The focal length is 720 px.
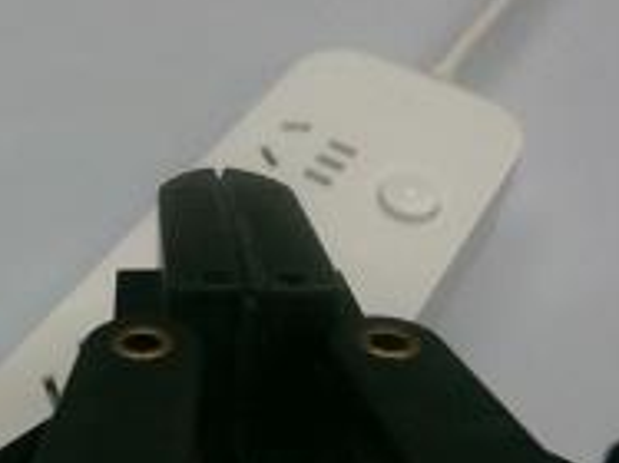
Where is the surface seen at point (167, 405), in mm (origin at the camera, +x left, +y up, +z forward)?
(14, -17, 67)

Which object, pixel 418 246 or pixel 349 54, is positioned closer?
pixel 418 246

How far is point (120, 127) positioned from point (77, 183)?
1.15 inches

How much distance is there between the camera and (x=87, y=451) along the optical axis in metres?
0.059

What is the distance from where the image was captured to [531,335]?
202 mm

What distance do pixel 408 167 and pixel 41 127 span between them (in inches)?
5.01

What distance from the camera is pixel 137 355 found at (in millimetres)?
74

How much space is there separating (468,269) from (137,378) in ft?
0.514

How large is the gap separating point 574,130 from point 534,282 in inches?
2.70

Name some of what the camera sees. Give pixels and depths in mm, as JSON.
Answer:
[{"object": "white power strip", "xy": [345, 173], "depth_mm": 190}]

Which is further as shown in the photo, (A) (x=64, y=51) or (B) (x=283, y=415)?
(A) (x=64, y=51)

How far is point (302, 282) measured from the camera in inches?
3.40

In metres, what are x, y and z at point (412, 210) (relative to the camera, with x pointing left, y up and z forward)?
(-0.024, 0.005, 0.182)

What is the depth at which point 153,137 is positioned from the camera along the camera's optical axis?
240 millimetres

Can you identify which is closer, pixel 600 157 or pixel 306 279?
pixel 306 279

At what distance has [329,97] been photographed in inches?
8.22

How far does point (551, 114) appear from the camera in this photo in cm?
26.3

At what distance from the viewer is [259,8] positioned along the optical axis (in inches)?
11.58
